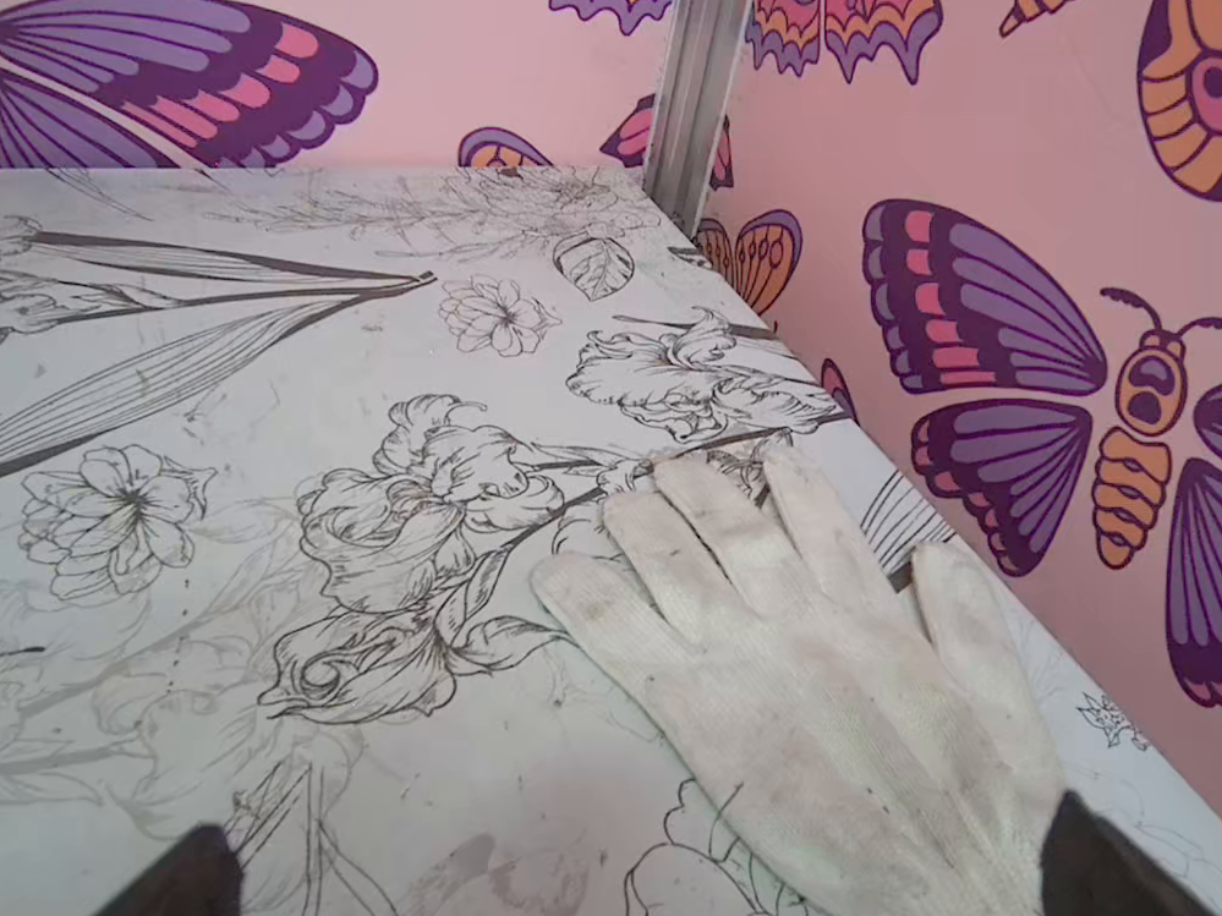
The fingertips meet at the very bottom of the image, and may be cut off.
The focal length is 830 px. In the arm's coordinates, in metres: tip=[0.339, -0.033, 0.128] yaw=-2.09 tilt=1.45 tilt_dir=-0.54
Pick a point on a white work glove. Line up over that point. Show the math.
White work glove: at (812, 687)
Going straight down, the gripper lands: below the picture
Gap right in the picture ≈ 0.070 m
Gap up in the picture ≈ 0.121 m
Picture right, in the arm's axes = (cos(yaw), sin(yaw)) = (cos(-2.09), sin(-2.09)) = (-0.496, -0.868)
Picture up, in the arm's axes = (-sin(yaw), cos(yaw)) = (0.868, -0.496)
Move = gap right × picture right + gap up × picture up = 0.070 × (-0.496, -0.868) + 0.121 × (0.868, -0.496) = (0.070, -0.121) m
Target = tip + move = (0.339, -0.033) + (0.070, -0.121) = (0.409, -0.154) m
Distance to move = √(0.070² + (-0.121)²) = 0.140 m
Already lined up (within 0.02 m)? 0.140 ≥ 0.02, so no
